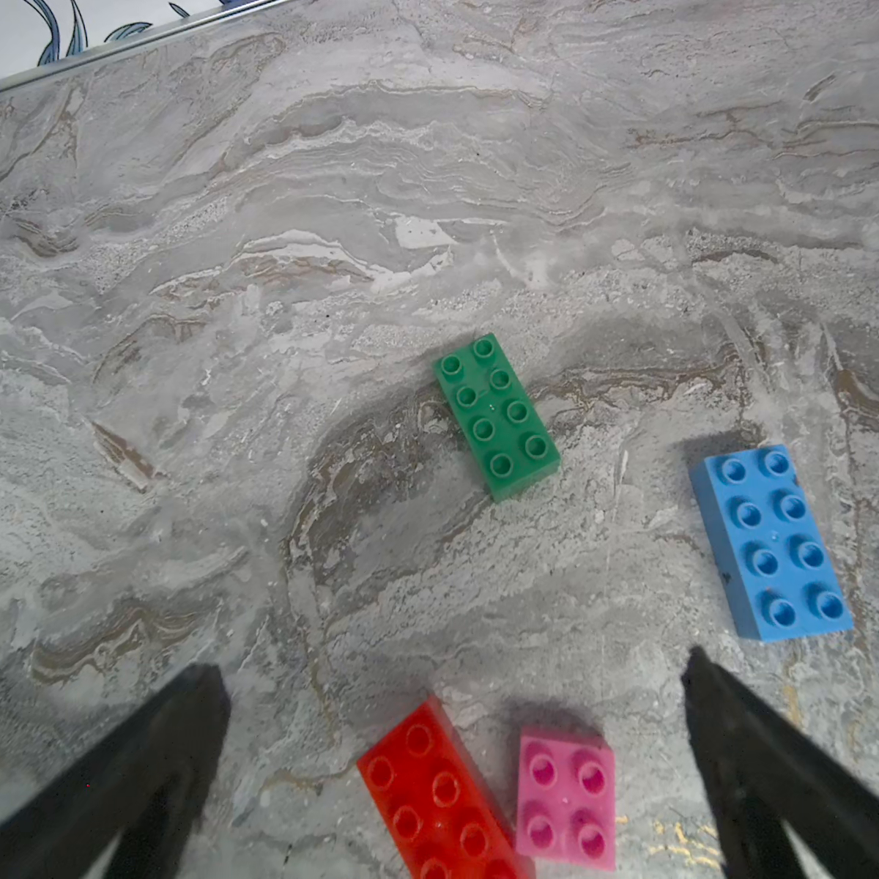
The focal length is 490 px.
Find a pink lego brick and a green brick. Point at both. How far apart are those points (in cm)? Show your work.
Pink lego brick: at (565, 764), depth ≈ 16.7 cm
Green brick: at (491, 407), depth ≈ 21.4 cm
Offset across the image ≈ 11.6 cm
Depth offset = 21.4 − 16.7 = 4.7 cm
Total distance = √(offset across the image² + depth offset²) = √(11.6² + 4.7²) = 12.5 cm
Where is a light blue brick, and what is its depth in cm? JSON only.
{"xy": [765, 538], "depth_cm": 18.4}
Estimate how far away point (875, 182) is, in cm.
25.0
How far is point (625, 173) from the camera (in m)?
0.271
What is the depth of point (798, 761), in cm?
7.3
